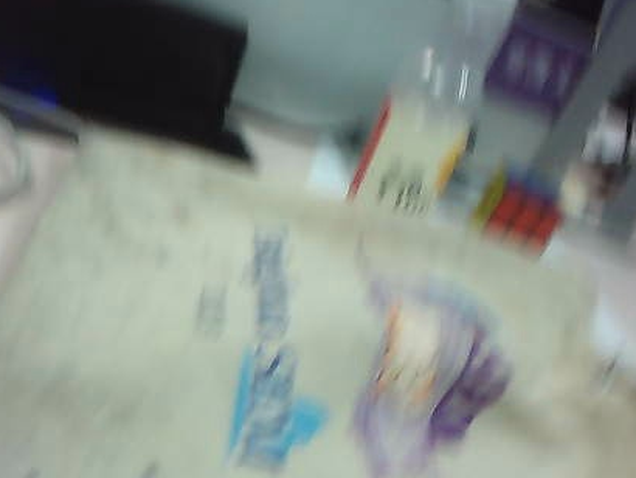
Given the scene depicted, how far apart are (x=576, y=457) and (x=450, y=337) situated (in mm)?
99

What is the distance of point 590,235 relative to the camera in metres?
0.817

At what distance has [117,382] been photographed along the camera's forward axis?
30.3cm

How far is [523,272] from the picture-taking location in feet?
1.678

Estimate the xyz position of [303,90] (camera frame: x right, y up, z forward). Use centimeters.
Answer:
(-1.5, 14.7, 70.3)

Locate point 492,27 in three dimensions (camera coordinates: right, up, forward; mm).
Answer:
(113, 138, 476)

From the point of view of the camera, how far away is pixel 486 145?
791 millimetres

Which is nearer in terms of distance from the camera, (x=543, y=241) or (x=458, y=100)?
(x=458, y=100)

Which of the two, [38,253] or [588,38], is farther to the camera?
[588,38]

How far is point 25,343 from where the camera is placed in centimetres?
30.1

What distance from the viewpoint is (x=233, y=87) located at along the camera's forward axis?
24.70 inches

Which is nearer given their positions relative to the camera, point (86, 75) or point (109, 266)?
point (109, 266)

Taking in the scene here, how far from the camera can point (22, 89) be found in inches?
22.21

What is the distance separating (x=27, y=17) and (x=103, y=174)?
0.205 metres

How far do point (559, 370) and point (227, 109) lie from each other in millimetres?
355

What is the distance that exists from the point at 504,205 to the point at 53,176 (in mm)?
392

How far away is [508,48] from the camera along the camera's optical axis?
733 millimetres

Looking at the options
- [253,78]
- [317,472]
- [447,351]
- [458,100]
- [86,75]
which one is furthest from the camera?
[253,78]

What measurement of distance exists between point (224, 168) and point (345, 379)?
0.565 ft

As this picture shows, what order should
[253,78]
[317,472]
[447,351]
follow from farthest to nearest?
[253,78] > [447,351] > [317,472]

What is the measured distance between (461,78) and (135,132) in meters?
0.280

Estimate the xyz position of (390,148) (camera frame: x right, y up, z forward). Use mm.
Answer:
(52, 65, 515)

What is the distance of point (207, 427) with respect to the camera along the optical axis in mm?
308
